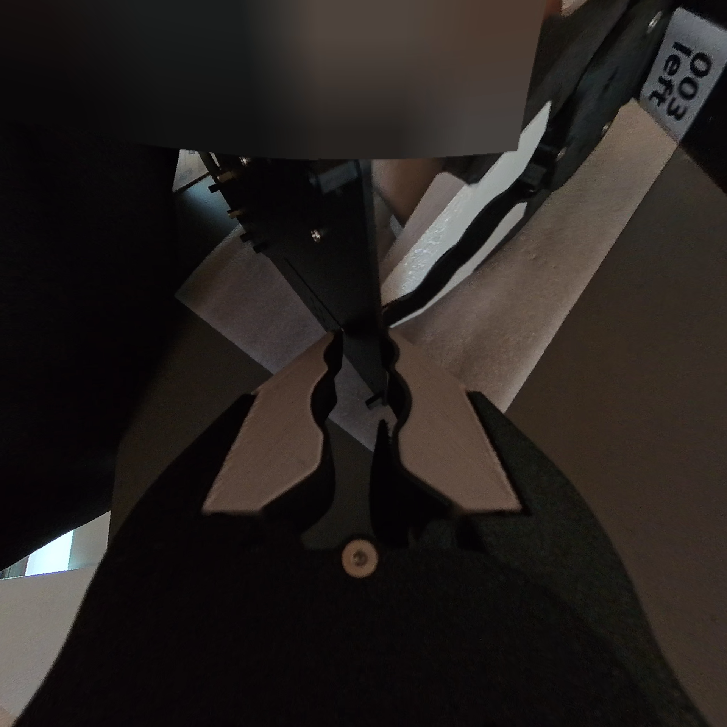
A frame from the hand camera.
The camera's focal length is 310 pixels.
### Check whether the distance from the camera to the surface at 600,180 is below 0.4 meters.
yes

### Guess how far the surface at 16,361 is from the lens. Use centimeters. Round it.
Somewhere near 17 centimeters.

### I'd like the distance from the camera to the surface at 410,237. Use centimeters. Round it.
I'd estimate 13 centimeters.

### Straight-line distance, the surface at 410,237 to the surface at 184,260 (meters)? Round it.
Estimated: 0.26 meters.

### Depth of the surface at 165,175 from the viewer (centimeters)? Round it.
It's roughly 24 centimeters from the lens.

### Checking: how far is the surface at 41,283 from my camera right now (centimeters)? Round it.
About 17 centimeters from the camera.

